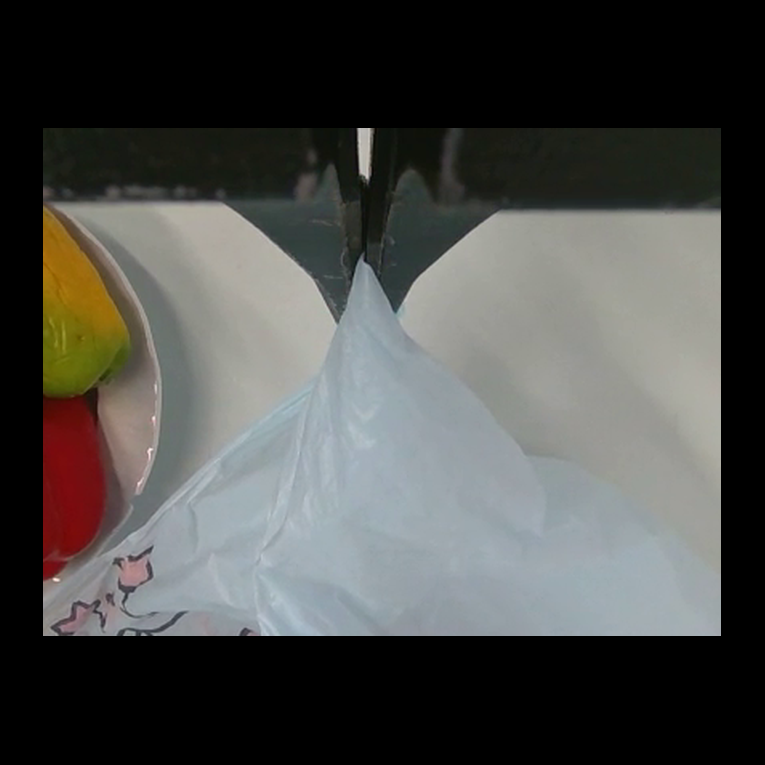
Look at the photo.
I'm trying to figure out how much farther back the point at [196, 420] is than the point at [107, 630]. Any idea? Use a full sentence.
The camera's distance to the point at [196, 420] is greater than its distance to the point at [107, 630] by 64 mm.

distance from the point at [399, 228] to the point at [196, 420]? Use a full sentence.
The 3D distance between the point at [399, 228] and the point at [196, 420] comes to 255 mm.

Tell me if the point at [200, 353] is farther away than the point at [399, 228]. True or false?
True.

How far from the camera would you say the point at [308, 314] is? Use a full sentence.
The distance between the camera and the point at [308, 314] comes out to 318 mm.

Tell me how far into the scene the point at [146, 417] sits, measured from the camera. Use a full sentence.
Measured from the camera, the point at [146, 417] is 279 mm away.

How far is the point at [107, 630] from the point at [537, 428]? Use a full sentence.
In the real scene, the point at [107, 630] and the point at [537, 428] are separated by 223 mm, point to point.

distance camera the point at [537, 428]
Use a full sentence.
The distance from the camera to the point at [537, 428] is 327 mm.

